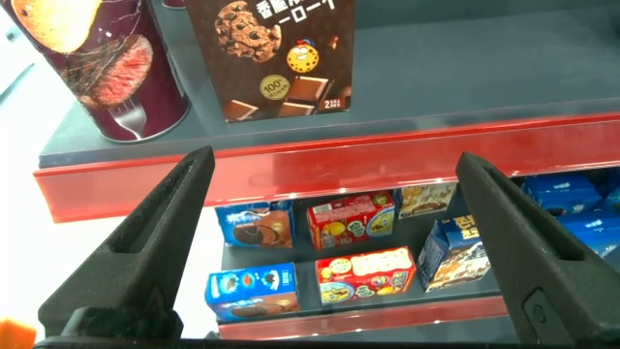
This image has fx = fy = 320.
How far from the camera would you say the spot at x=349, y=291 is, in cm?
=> 48.0 cm.
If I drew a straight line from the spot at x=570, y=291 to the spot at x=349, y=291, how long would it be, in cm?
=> 43.4 cm.
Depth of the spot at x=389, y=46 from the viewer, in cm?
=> 26.9 cm.
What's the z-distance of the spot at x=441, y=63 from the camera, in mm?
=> 248 mm.
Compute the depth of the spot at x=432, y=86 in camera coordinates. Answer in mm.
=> 228 mm.
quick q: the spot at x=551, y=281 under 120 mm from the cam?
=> Yes.
